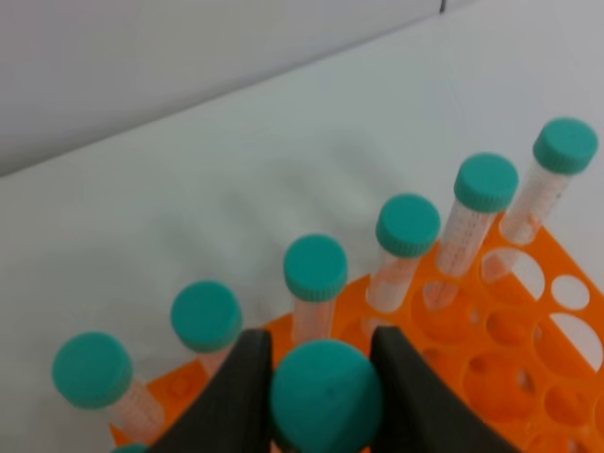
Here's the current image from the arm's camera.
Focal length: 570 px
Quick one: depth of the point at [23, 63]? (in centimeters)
31 cm
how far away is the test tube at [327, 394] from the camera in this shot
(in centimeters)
10 cm
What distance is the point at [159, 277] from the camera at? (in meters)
0.30 m
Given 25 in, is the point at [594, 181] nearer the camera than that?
Yes
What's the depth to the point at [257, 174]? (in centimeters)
34 cm
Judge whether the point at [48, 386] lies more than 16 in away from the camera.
No
